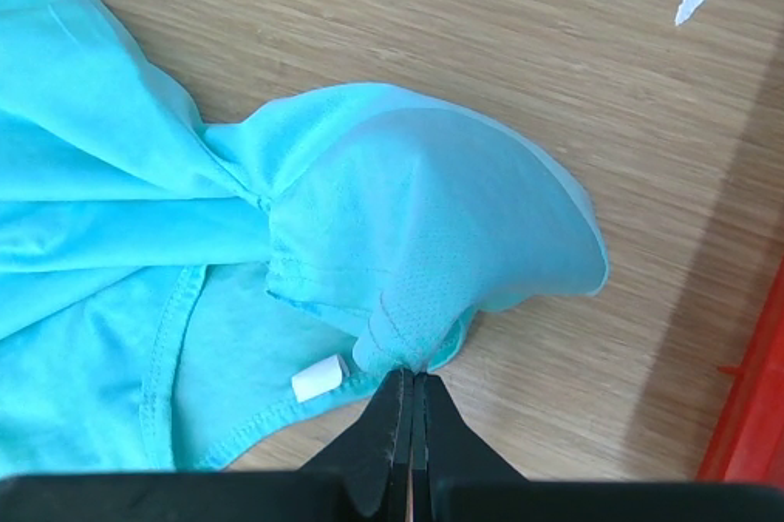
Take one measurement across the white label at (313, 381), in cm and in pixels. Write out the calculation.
True size ~ 2.7 cm
Opposite edges: (294, 391), (344, 366)
Apparent size = sqrt((344 - 294)**2 + (391 - 366)**2) = 56 px
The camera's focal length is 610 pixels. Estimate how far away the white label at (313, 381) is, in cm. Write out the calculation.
Distance = focal length * true size / apparent size = 610 * 2.7 / 56 = 29.4 cm
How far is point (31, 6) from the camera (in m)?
0.333
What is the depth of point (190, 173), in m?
0.269
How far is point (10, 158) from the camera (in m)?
0.307
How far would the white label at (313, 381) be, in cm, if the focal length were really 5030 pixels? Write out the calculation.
Distance = focal length * true size / apparent size = 5030 * 2.7 / 56 = 242.5 cm
